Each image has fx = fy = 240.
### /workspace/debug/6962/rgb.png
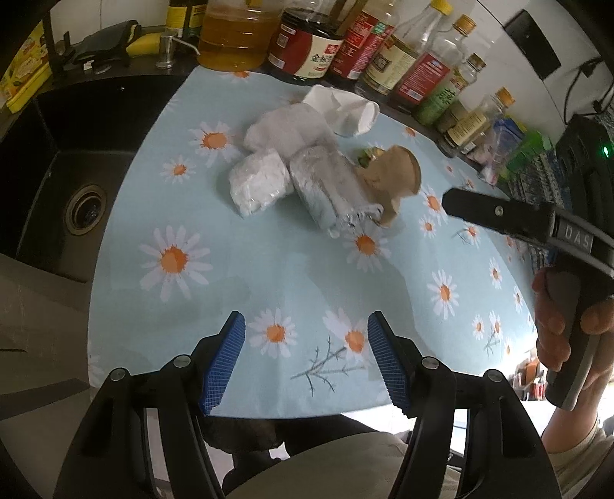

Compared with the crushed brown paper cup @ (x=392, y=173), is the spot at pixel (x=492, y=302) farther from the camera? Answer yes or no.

Yes

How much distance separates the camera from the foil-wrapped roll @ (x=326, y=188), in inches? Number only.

7.2

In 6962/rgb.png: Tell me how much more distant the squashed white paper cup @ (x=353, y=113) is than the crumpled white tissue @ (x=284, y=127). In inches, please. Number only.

1.8

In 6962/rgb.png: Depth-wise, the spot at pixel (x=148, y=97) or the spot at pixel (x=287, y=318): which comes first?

spot at pixel (x=287, y=318)

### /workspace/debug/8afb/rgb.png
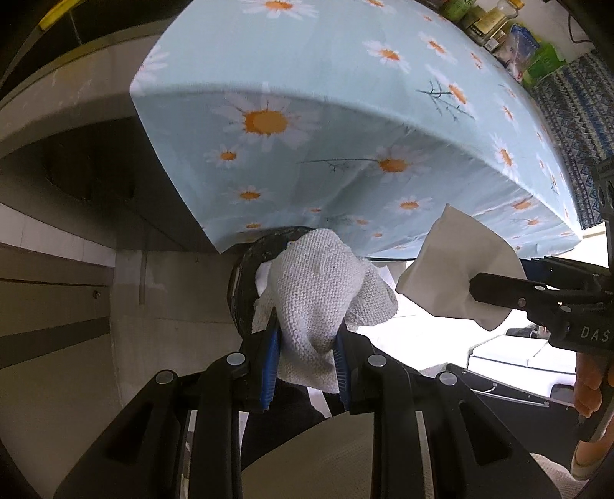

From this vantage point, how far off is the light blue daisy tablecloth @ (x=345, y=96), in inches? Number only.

4.2

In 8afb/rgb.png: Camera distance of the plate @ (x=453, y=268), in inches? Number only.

5.2

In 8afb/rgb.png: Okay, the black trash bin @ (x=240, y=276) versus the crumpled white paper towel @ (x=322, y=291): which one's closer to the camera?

crumpled white paper towel

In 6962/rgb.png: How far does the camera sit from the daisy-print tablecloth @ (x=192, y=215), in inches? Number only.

7.4

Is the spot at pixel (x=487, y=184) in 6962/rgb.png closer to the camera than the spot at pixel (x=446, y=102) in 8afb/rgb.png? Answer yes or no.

No

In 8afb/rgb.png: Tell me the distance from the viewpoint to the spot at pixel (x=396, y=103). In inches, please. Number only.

4.6

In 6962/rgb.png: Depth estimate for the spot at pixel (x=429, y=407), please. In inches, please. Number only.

2.1

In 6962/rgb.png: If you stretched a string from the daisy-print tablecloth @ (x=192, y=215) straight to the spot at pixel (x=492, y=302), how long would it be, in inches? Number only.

17.8

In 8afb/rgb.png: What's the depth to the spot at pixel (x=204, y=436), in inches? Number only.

1.7

